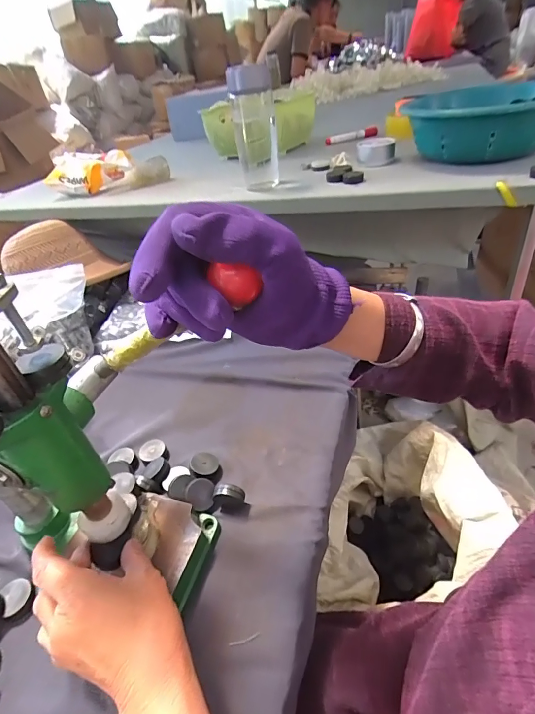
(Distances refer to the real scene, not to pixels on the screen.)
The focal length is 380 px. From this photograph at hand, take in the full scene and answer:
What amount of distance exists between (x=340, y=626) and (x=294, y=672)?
0.428 ft

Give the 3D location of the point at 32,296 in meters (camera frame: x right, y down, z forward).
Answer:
(-0.400, -0.103, 0.652)

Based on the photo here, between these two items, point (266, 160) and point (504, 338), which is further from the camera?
point (266, 160)

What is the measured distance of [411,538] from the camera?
71.9cm

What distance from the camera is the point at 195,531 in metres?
0.365

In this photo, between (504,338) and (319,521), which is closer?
(504,338)

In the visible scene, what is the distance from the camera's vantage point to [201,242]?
186mm

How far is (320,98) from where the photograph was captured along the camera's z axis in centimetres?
158.7

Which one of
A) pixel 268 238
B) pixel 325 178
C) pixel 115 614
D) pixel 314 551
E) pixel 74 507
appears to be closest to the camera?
pixel 268 238

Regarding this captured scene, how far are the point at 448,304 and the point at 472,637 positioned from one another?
231 millimetres

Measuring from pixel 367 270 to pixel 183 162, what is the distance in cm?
106.7

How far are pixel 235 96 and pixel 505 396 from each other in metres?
0.597

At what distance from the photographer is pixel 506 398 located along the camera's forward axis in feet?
1.036

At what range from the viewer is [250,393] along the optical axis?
53.5cm

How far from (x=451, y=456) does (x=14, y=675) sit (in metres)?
0.649

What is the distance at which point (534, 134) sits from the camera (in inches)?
21.69

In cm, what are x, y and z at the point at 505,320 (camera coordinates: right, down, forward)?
(19.3, -2.9, 31.1)

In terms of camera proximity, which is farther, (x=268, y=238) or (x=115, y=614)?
(x=115, y=614)

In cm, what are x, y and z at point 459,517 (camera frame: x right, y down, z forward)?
(29.2, 24.5, 58.5)

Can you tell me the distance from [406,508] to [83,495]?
25.67 inches

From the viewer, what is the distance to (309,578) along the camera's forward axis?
0.356 meters

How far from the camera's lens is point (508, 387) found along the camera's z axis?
1.003 ft

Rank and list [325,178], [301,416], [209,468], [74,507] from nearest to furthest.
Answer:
1. [74,507]
2. [209,468]
3. [301,416]
4. [325,178]
